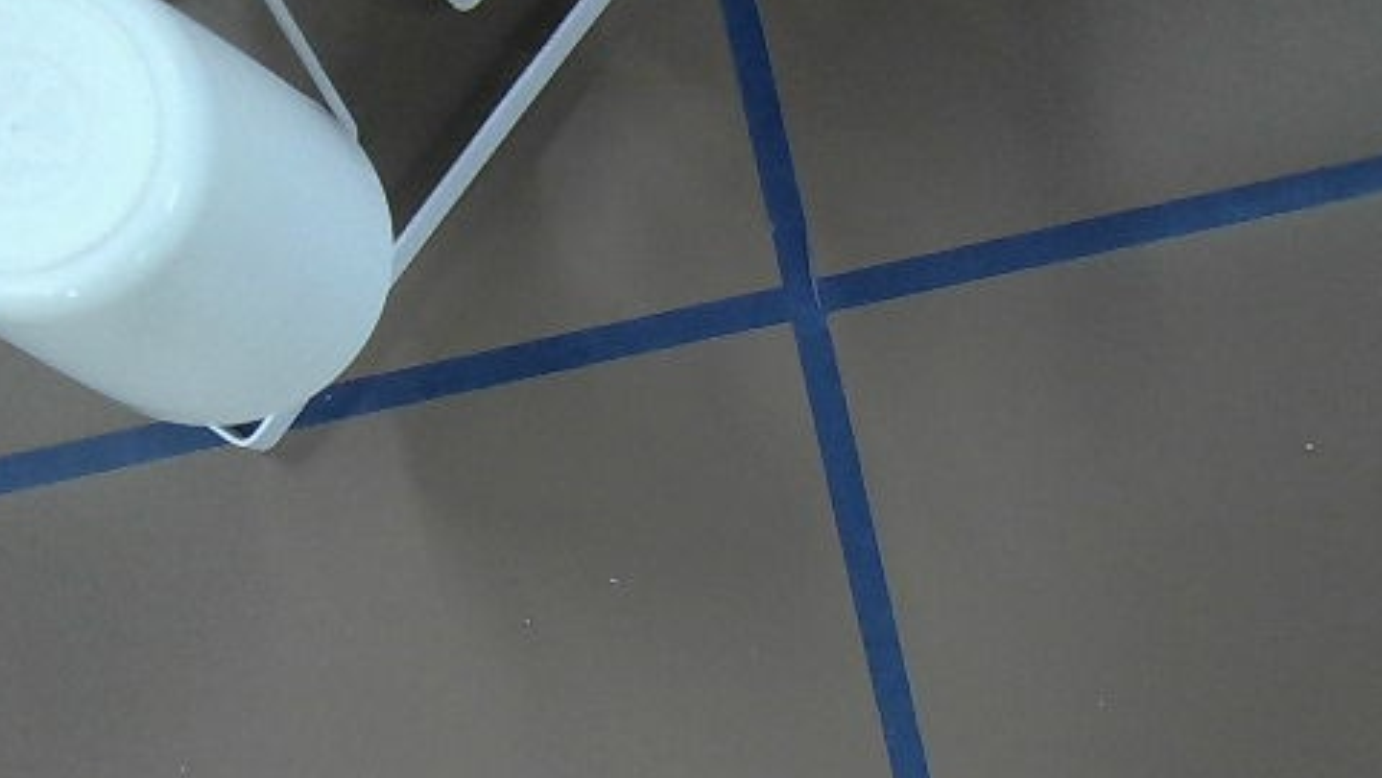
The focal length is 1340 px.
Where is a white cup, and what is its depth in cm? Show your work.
Position in the image: (87, 171)
Edges: (20, 347), (206, 32)
Size in the image = √((206 - 20)² + (347 - 32)²) = 366 px
Real size ≈ 5.9 cm
Distance = focal length × real size / size in the image = 1340 × 5.9 / 366 = 21.6 cm
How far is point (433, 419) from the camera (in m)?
0.359
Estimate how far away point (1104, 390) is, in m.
0.361
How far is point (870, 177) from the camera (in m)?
0.361
